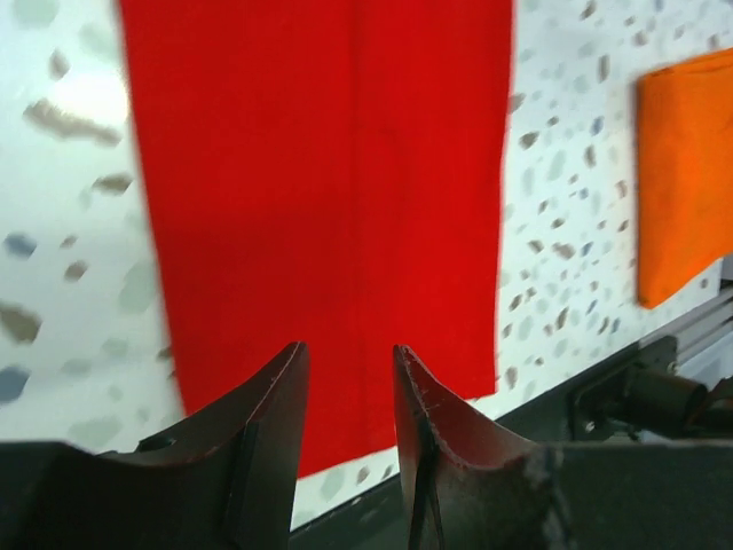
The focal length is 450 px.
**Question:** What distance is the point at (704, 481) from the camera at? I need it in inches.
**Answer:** It's roughly 1.3 inches from the lens.

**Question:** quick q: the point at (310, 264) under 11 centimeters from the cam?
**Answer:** no

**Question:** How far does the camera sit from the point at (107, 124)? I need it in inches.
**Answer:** It's about 7.1 inches away.

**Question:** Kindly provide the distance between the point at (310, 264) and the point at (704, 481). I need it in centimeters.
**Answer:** ~21.8 centimeters

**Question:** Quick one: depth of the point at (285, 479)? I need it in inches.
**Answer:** It's 4.1 inches away.

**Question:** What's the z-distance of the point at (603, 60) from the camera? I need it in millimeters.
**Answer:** Somewhere near 361 millimeters.

